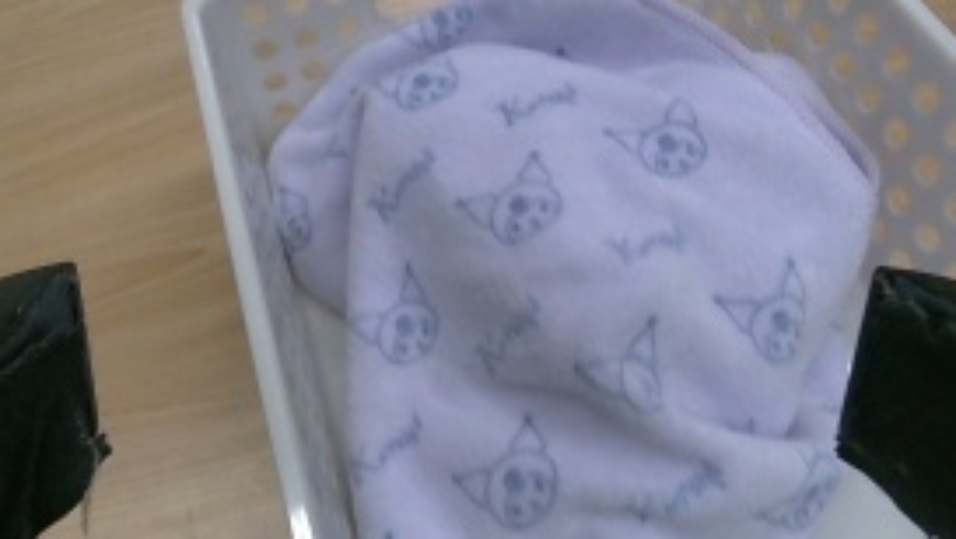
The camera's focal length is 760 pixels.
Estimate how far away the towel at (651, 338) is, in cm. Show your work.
Actual size ≈ 13.9 cm
Edge pixels: (349, 363), (834, 323)
Size in pixels = √((834 − 349)² + (363 − 323)²) = 487 px
Depth = focal length × actual size / size in pixels = 760 × 13.9 / 487 = 21.7 cm
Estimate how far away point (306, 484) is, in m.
0.169
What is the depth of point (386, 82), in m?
0.247
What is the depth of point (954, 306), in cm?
7.5
